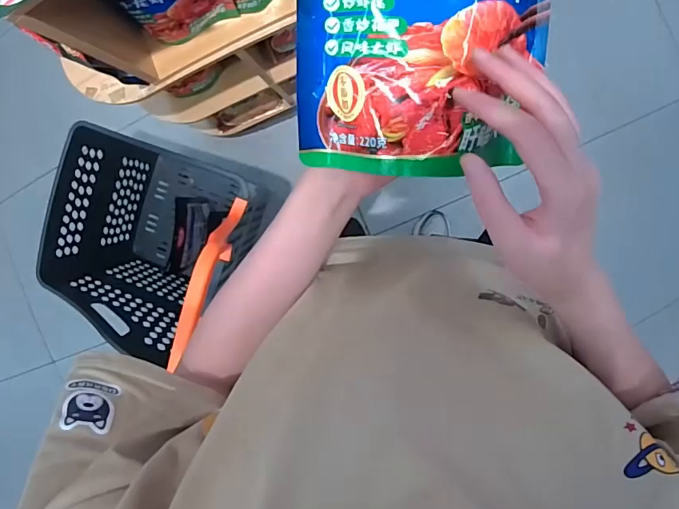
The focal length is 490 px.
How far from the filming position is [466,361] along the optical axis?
0.28m

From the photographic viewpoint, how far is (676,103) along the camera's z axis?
4.615 feet

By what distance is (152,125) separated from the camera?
1483 millimetres

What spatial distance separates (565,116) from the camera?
0.749 ft

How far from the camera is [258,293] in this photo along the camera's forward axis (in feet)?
1.22

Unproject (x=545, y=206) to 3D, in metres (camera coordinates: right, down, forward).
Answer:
(0.104, -0.023, 0.233)

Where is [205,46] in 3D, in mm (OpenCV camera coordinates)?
(-217, -333, 720)

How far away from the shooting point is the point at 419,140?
28.2 centimetres

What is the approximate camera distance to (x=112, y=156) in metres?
1.11

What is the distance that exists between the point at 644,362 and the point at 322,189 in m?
0.28

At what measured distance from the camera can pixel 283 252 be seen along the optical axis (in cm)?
36.5

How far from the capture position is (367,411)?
0.23 meters

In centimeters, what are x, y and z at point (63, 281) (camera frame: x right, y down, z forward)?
(-64.4, 7.6, 101.9)
